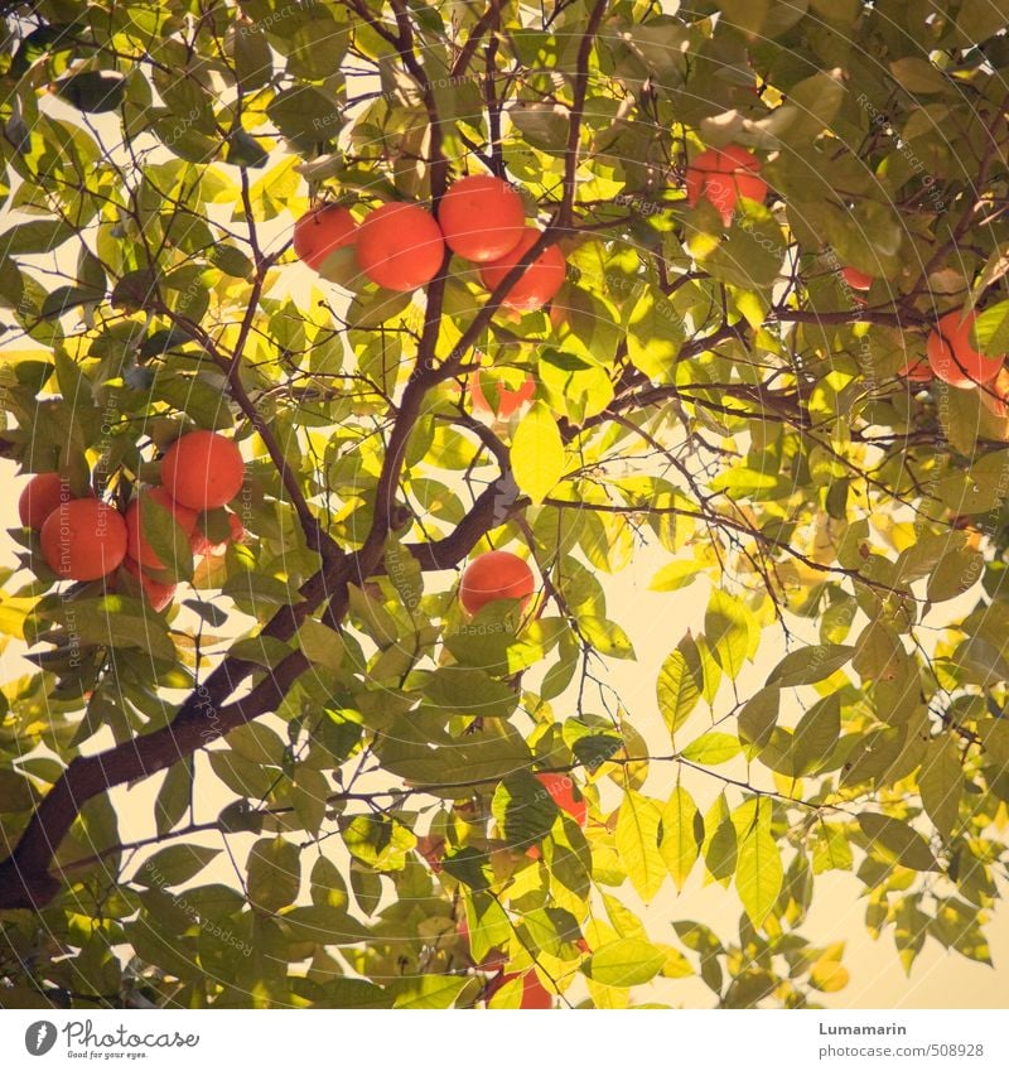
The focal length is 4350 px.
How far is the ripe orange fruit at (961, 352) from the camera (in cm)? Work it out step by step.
Edges: (963, 310), (963, 388)
True size ≈ 6.9 cm
Apparent size = 388 − 310 = 78 px
Distance = focal length × true size / apparent size = 4350 × 6.9 / 78 = 384.8 cm
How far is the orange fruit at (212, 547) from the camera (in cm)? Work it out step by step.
Edges: (190, 542), (243, 527)
True size ≈ 4.8 cm
Apparent size = √((243 − 190)² + (542 − 527)²) = 55 px
Distance = focal length × true size / apparent size = 4350 × 4.8 / 55 = 379.6 cm
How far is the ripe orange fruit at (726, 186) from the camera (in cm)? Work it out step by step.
Edges: (685, 187), (767, 187)
True size ≈ 7.1 cm
Apparent size = 767 − 685 = 82 px
Distance = focal length × true size / apparent size = 4350 × 7.1 / 82 = 376.6 cm
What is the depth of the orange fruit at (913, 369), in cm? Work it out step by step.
Edges: (898, 374), (933, 374)
True size ≈ 3.1 cm
Apparent size = 933 − 898 = 35 px
Distance = focal length × true size / apparent size = 4350 × 3.1 / 35 = 385.3 cm
